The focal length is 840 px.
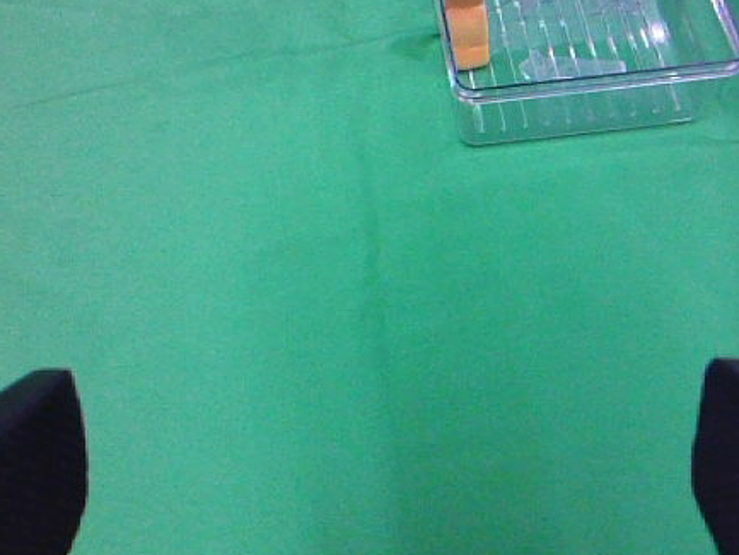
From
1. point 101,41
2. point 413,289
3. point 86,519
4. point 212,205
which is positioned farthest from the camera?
point 101,41

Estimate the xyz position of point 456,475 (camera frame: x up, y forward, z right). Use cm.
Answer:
(-7.9, 34.8, 3.5)

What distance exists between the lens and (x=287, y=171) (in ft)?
1.362

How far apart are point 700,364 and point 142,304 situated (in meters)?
0.246

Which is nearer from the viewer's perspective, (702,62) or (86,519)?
(86,519)

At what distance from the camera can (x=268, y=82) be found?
17.32 inches

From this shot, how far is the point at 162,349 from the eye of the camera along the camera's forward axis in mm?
379

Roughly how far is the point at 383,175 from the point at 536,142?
78mm

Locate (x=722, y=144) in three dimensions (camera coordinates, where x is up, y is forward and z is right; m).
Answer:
(0.065, 0.406, 0.173)

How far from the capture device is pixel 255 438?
0.359 metres

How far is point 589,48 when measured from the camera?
0.436m

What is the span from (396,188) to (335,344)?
3.30 inches

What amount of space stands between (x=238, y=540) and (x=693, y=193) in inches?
10.02

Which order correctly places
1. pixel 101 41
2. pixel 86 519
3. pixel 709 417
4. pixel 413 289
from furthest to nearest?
pixel 101 41
pixel 413 289
pixel 86 519
pixel 709 417

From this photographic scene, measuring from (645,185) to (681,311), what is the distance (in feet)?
0.215

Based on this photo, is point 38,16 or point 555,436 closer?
point 555,436

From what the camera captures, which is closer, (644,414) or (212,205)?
(644,414)

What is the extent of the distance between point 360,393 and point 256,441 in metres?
0.047

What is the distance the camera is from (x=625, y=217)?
392mm

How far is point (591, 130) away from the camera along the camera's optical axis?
1.346ft

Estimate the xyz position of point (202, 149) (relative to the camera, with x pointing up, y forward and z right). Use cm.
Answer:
(6.5, 42.3, -8.5)

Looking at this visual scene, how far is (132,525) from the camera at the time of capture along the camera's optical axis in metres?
0.348

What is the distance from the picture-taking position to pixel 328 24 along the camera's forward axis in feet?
1.494
